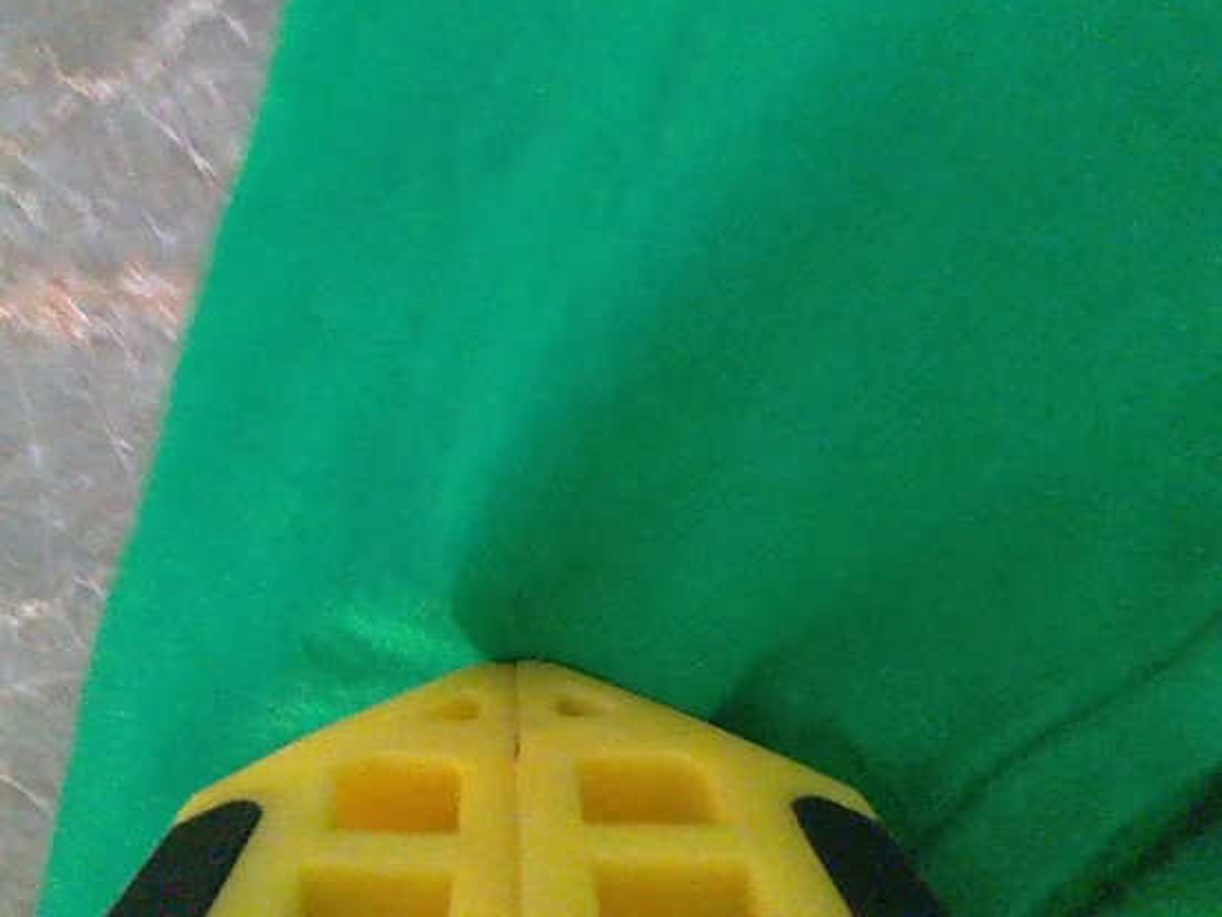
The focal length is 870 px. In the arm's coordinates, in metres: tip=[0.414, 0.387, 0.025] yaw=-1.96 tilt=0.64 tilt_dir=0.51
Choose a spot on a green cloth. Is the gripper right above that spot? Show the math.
Green cloth: pixel (707, 324)
Where the gripper would land: (526, 704)
Offset right in the picture ≈ 0.020 m
Offset up in the picture ≈ 0.041 m
Picture right, in the arm's axes = (cos(yaw), sin(yaw)) = (cos(-1.96), sin(-1.96)) = (-0.379, -0.925)
Picture up, in the arm's axes = (-sin(yaw), cos(yaw)) = (0.925, -0.379)
Move = offset right × picture right + offset up × picture up = 0.020 × (-0.379, -0.925) + 0.041 × (0.925, -0.379) = (0.030, -0.034) m
Target = tip + move = (0.414, 0.387) + (0.030, -0.034) = (0.444, 0.353) m
Length of the move = √(0.030² + (-0.034)²) = 0.045 m
Lined up (within 0.02 m)? 0.045 ≥ 0.02, so no
